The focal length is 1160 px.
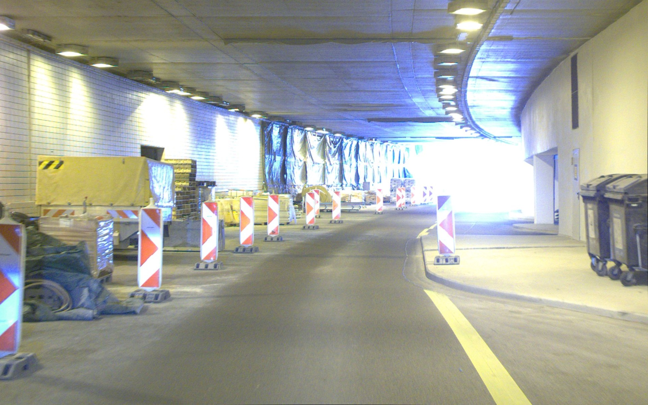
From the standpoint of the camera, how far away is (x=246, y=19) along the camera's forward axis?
20.9 metres

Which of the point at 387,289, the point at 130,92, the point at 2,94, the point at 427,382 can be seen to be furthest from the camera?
the point at 130,92

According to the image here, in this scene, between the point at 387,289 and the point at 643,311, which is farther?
the point at 387,289

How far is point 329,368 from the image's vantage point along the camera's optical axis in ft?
31.3

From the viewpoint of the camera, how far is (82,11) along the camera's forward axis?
2008 centimetres

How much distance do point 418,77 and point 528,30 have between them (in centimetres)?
1054

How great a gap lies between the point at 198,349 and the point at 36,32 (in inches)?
530

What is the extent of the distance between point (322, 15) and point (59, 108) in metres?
8.02

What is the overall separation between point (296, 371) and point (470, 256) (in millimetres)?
12908

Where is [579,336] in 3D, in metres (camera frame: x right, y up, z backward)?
(2.63, -1.40, -11.81)

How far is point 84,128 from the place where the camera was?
27464 millimetres

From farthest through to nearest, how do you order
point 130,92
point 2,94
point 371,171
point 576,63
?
1. point 371,171
2. point 130,92
3. point 576,63
4. point 2,94

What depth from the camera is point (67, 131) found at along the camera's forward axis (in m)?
26.2

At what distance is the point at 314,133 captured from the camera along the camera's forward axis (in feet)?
208

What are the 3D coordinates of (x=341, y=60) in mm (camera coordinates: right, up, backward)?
(468, 3323, -28165)

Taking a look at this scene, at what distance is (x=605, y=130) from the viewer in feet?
76.5

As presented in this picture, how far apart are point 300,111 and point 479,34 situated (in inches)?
1115

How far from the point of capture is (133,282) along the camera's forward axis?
57.0 ft

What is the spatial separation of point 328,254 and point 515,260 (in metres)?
4.95

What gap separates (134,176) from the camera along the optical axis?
20791 mm

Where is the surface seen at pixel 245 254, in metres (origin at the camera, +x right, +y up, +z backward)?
(-1.59, -1.16, -24.19)

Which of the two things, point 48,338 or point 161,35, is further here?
point 161,35
